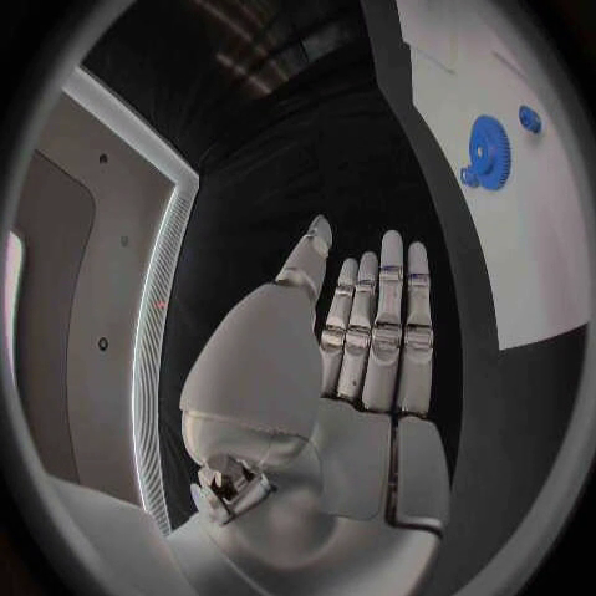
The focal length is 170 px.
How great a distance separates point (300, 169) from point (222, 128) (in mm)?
928

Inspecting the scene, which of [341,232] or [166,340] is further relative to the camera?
[166,340]

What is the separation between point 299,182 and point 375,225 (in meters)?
0.465

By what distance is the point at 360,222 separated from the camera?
0.655 m

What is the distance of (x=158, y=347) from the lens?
1.115 metres

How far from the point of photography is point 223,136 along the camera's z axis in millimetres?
1153

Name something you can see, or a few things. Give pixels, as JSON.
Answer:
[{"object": "gear", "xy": [488, 149]}]

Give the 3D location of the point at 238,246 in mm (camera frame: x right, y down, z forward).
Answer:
(-348, -237, 926)

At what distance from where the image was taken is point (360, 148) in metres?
0.722

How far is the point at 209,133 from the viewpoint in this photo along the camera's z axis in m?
1.116

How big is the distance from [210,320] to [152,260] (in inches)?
32.99

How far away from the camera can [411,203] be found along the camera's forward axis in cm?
56.8

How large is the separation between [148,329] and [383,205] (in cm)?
174.0

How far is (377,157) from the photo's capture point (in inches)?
26.43

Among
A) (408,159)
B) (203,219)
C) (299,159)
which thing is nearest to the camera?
(408,159)

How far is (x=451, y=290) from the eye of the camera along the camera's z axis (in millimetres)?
422

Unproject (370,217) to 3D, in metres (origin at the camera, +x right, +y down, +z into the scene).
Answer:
(0.303, -0.273, 0.639)

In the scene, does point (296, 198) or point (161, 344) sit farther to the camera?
point (161, 344)
